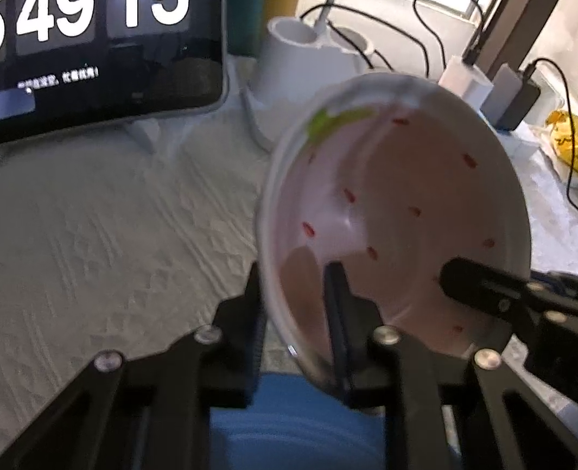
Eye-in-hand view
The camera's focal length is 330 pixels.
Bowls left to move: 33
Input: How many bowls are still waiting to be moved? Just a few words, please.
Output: 33 bowls
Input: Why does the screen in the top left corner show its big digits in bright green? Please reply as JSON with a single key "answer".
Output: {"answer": "The big digits on the screen are white, not green."}
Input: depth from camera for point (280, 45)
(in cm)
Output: roughly 20.5 centimetres
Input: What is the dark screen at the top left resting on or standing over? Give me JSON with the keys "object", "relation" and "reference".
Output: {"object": "dark screen", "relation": "on", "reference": "pale textured table covering"}
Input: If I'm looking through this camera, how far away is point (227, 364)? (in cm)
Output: roughly 7.8 centimetres
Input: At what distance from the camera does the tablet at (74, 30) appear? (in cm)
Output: roughly 15.0 centimetres
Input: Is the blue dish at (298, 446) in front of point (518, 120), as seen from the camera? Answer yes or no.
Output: yes
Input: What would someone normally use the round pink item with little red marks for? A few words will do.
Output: Holding food
